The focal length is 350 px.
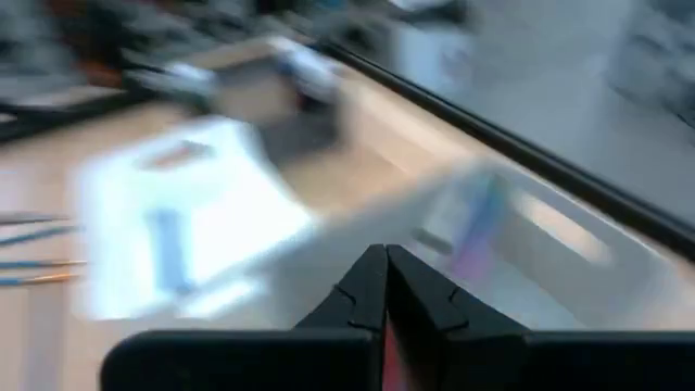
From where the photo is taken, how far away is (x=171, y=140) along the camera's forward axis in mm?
337

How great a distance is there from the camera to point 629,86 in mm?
2196

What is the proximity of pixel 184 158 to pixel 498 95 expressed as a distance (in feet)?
7.959

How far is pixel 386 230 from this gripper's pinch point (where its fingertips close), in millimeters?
137

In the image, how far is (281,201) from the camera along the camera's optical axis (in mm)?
327

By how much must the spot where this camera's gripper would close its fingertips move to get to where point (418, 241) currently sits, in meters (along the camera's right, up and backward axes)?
(0.039, -0.013, -0.139)

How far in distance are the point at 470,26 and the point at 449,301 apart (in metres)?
2.179

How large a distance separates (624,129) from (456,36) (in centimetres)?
107.3

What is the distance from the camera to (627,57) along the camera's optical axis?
221.8 centimetres

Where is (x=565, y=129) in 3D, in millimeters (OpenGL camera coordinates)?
(1231, 382, -1980)

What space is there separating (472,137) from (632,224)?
19.3 centimetres

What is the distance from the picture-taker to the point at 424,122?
0.483 metres

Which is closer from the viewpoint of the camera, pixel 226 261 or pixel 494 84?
pixel 226 261

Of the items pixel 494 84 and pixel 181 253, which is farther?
pixel 494 84

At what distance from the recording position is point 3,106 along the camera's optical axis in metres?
0.514

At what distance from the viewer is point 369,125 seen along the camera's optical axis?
19.34 inches

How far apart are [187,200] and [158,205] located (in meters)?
0.028

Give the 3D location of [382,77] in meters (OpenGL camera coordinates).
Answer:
(0.057, 0.202, -0.593)

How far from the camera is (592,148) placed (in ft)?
5.997

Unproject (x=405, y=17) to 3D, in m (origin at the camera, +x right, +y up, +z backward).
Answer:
(0.314, 0.997, -1.941)

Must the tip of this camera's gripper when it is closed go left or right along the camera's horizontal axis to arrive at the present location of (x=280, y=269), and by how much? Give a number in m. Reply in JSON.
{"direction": "left", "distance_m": 0.055}

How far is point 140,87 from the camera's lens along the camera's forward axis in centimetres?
59.4

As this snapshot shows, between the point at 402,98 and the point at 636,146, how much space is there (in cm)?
190.0

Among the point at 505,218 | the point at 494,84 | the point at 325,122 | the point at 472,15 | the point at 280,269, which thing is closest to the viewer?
the point at 280,269

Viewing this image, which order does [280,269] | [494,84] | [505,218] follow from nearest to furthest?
[280,269] < [505,218] < [494,84]

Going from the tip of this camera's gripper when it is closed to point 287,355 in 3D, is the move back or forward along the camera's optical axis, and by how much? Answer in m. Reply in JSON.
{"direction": "back", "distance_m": 0.074}

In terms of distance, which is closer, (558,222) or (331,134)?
(558,222)
